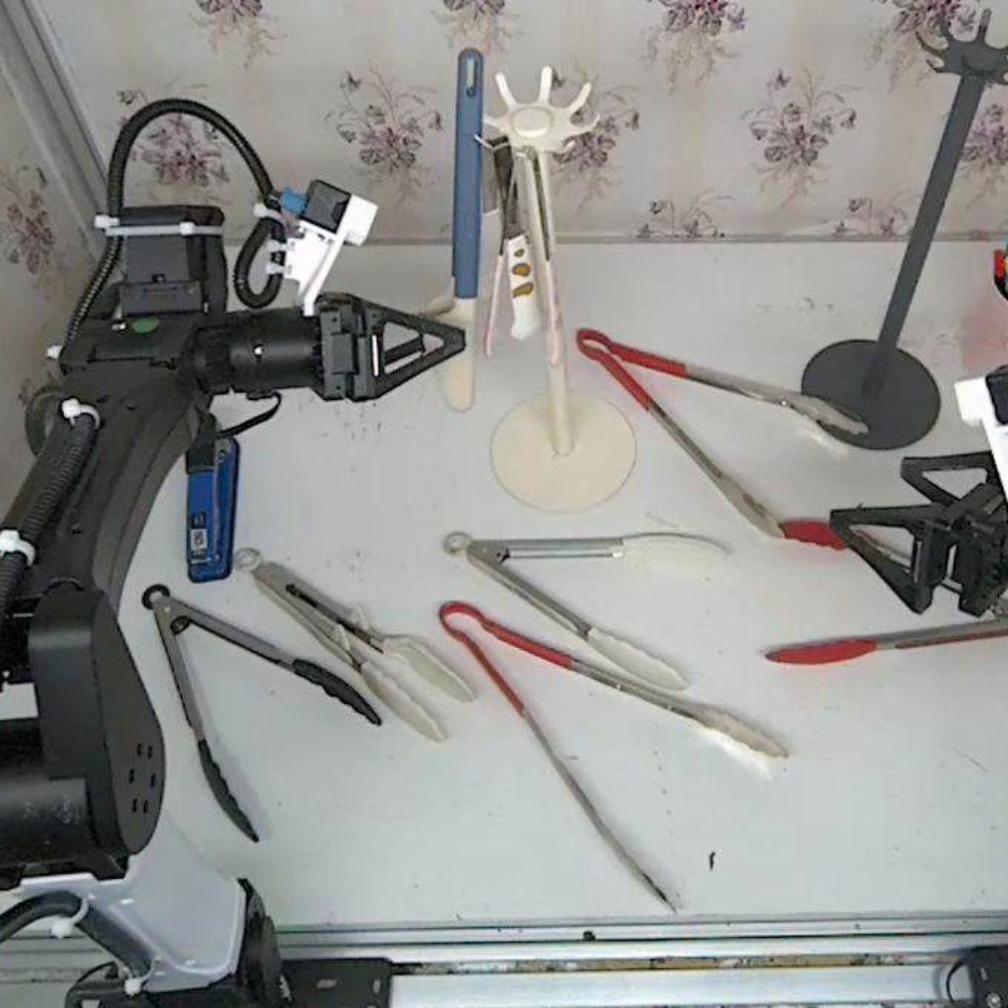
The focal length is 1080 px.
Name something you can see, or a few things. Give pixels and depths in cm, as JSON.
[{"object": "black tipped steel tongs", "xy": [177, 609], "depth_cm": 92.7}, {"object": "dark grey utensil rack stand", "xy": [873, 393], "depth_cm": 108.5}]
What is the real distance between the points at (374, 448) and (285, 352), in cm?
35.6
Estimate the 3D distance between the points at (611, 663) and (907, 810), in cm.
25.8
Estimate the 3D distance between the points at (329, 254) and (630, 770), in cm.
46.6
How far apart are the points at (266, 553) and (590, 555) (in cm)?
29.7
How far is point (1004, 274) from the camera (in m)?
1.06
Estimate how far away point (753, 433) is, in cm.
107.0
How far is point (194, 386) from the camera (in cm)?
63.4
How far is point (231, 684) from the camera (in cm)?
90.3
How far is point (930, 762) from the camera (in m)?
0.87
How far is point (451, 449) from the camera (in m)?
1.06
